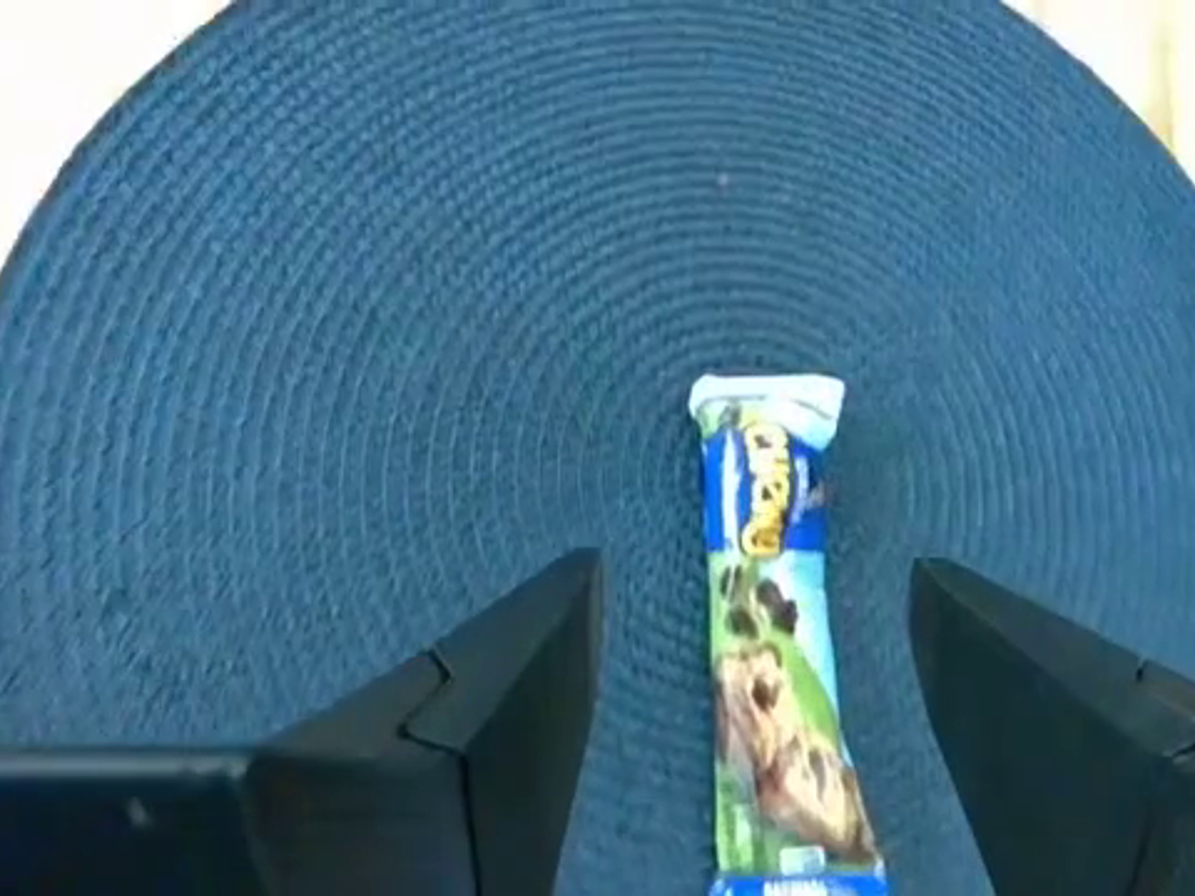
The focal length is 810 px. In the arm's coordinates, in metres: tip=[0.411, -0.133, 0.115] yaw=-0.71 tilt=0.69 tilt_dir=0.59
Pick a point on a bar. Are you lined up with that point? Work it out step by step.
Bar: pixel (775, 653)
Going straight down, the gripper lands at: (655, 649)
Error right in the picture ≈ 0.027 m
Error up in the picture ≈ -0.002 m
Picture right, in the arm's axes = (cos(yaw), sin(yaw)) = (cos(-0.71), sin(-0.71)) = (0.758, -0.652)
Picture up, in the arm's axes = (-sin(yaw), cos(yaw)) = (0.652, 0.758)
Move = error right * picture right + error up * picture up = 0.027 * (0.758, -0.652) + (-0.002) * (0.652, 0.758) = (0.019, -0.019) m
New position = tip + move = (0.411, -0.133) + (0.019, -0.019) = (0.430, -0.152) m
Distance to move = sqrt(0.019^2 + (-0.019)^2) = 0.027 m
Lined up (within 0.02 m)? 0.027 >= 0.02, so no
